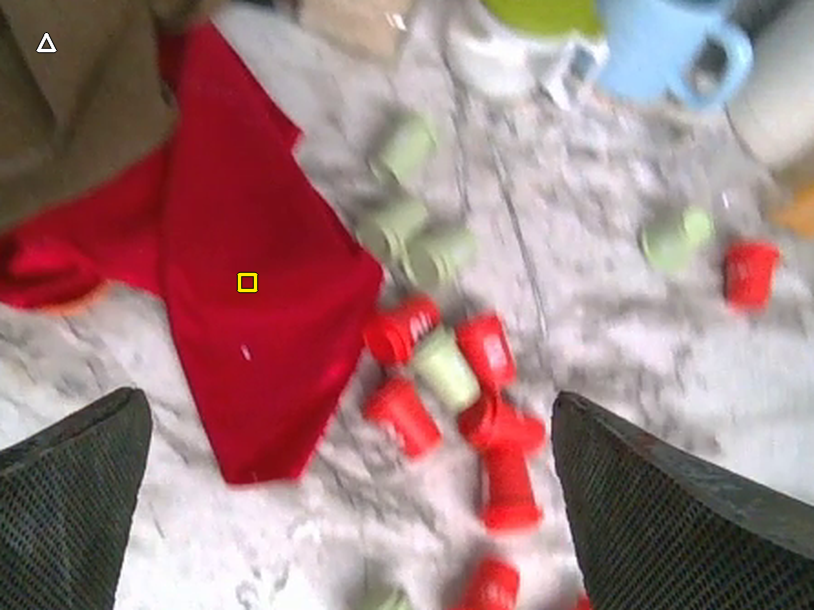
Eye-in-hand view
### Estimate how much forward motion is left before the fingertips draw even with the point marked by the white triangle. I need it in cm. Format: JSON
{"value_cm": 28.8}

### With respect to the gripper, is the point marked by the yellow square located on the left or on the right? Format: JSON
{"value": "left"}

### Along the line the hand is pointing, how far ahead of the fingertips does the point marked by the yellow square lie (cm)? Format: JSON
{"value_cm": 19.6}

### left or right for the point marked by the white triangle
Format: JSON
{"value": "left"}

